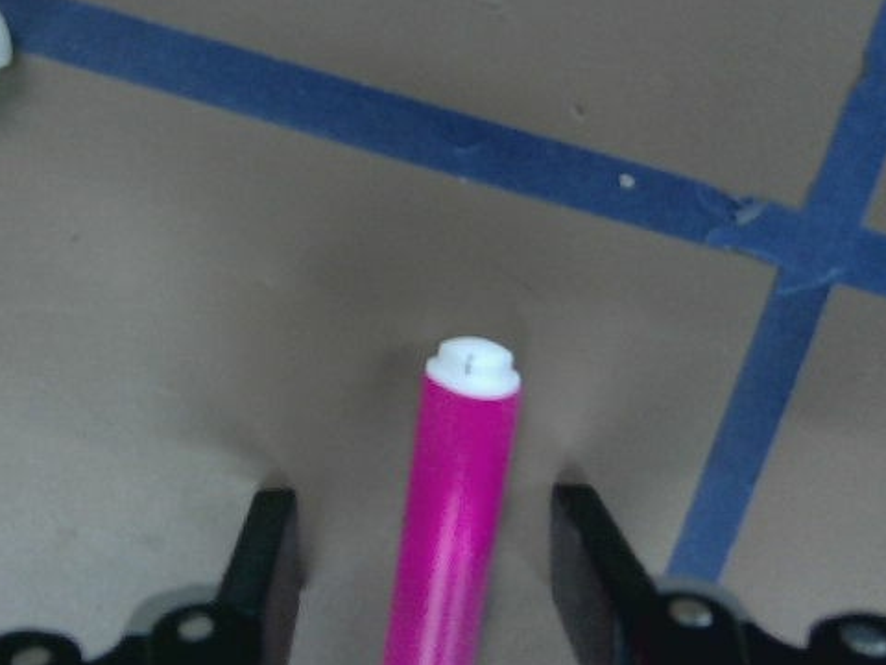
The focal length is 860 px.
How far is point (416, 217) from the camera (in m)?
0.139
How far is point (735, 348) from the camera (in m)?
0.144
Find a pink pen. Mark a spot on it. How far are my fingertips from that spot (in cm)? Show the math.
Where the fingertips would meet: at (421, 540), depth: about 16.0 cm
Pink pen: at (471, 379), depth: about 13.2 cm
Ahead = object depth - fingertip depth = 13.2 - 16.0 = -2.8 cm
Right of the fingertips: about 0.6 cm
Down from the fingertips: about -3.5 cm
Total distance = sqrt(ahead^2 + right^2 + down^2) = sqrt((-2.8)^2 + 0.6^2 + (-3.5)^2) = 4.5 cm
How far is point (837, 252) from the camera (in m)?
0.141
